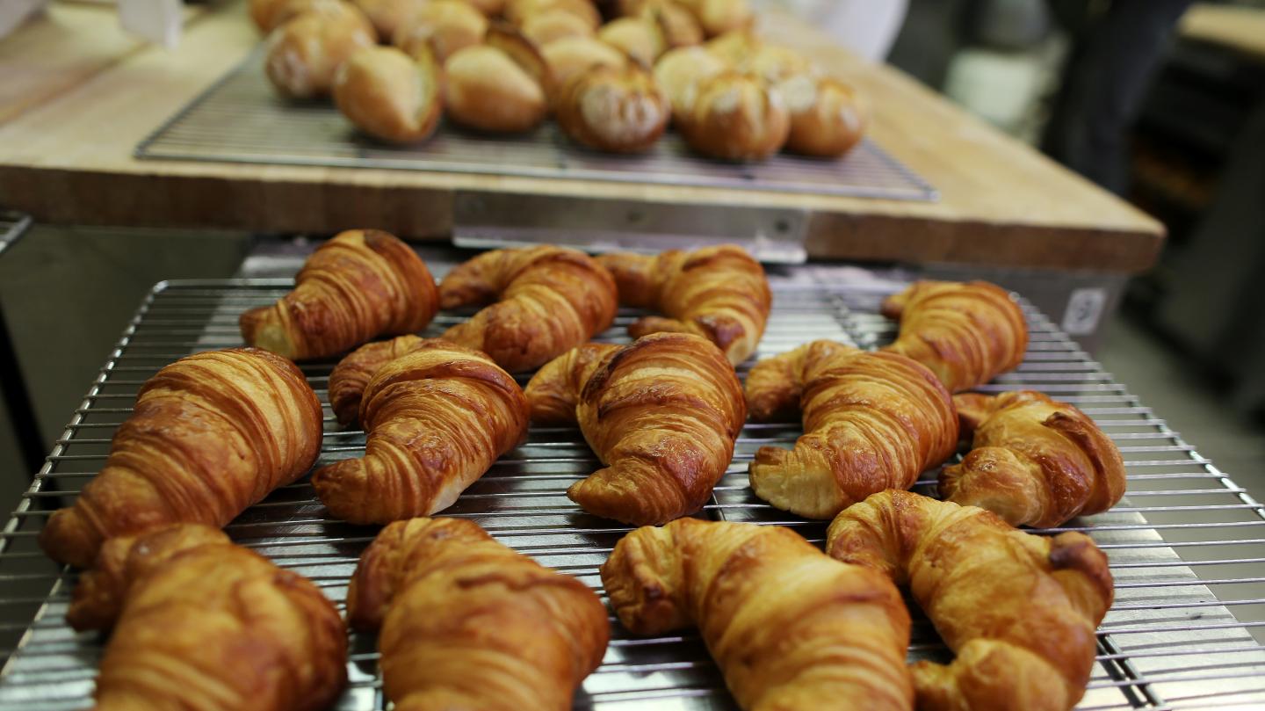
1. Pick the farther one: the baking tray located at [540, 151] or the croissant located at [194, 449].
the baking tray
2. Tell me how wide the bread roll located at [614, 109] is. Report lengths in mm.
69 millimetres
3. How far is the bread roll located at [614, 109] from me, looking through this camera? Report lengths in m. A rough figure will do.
0.67 metres
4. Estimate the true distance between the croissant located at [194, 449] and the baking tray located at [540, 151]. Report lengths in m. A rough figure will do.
0.34 metres
